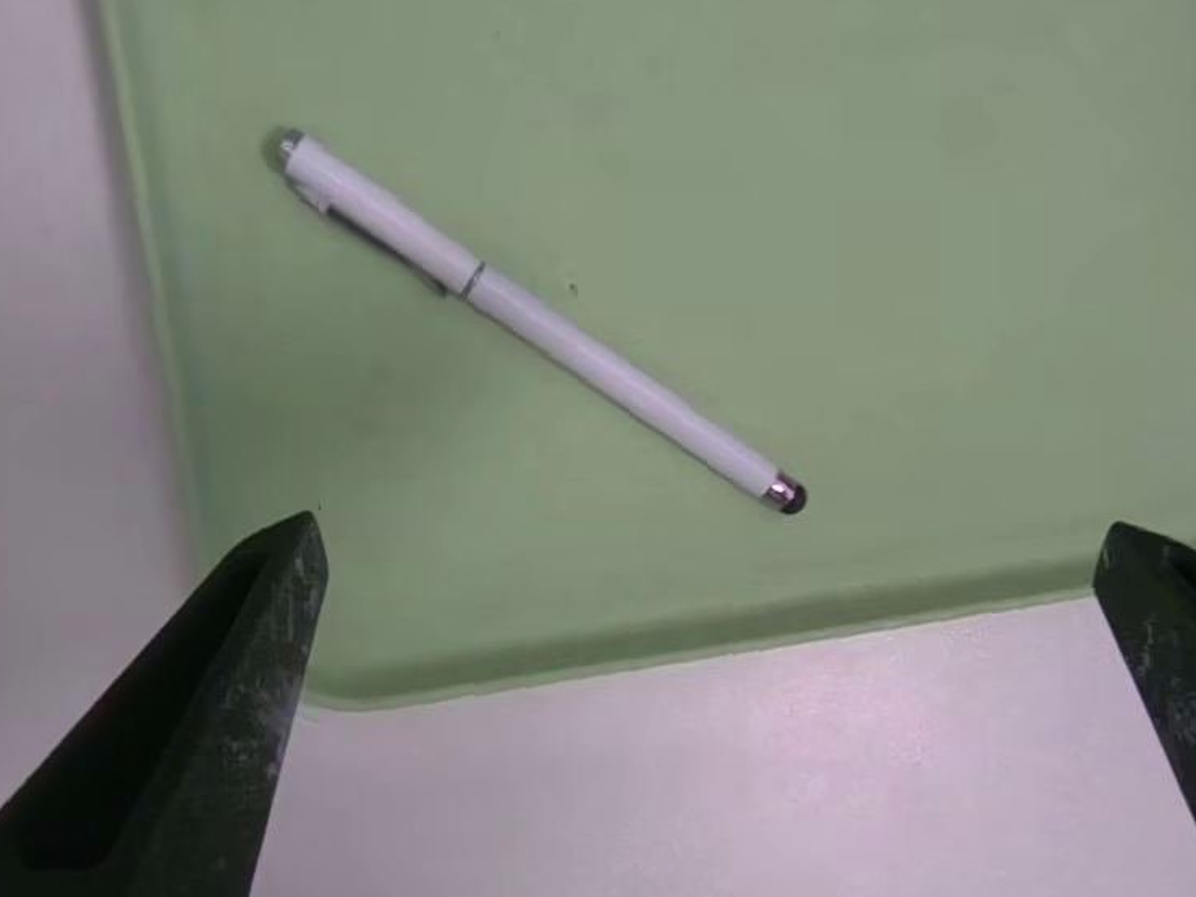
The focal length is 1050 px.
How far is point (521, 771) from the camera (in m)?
0.250
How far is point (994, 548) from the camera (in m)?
0.269
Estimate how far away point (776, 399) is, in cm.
25.1
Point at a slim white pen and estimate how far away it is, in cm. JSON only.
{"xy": [339, 191], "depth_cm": 21.6}
